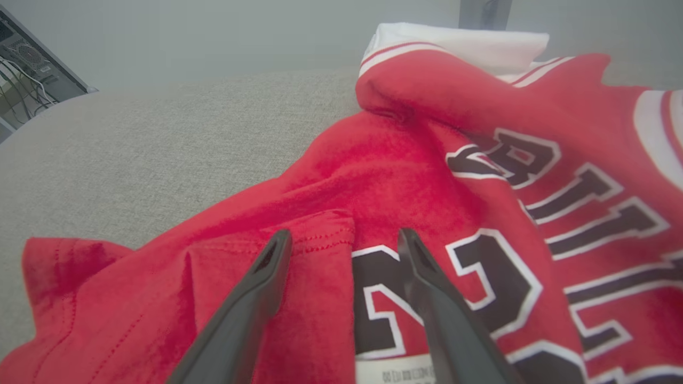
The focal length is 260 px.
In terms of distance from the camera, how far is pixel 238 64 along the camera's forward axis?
0.574 m

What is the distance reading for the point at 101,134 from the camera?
26.4 centimetres

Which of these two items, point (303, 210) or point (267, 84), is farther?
point (267, 84)

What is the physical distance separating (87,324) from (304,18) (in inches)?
19.72

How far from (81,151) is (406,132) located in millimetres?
304

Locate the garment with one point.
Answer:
(406,175)

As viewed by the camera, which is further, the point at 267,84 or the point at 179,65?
the point at 179,65

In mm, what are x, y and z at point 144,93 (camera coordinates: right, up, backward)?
(-239, 121, -318)

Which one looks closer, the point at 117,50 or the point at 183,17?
the point at 183,17

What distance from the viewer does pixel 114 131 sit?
261mm

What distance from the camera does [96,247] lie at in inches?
5.00

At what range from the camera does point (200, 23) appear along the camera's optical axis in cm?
51.4

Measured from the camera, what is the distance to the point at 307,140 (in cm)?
19.3

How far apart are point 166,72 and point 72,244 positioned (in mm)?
686

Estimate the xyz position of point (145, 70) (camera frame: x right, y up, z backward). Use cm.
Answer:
(-49.5, 31.1, -66.0)

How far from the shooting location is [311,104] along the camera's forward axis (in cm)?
22.7

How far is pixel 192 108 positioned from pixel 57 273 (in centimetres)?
18.6

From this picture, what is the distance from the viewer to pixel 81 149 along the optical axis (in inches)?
9.86
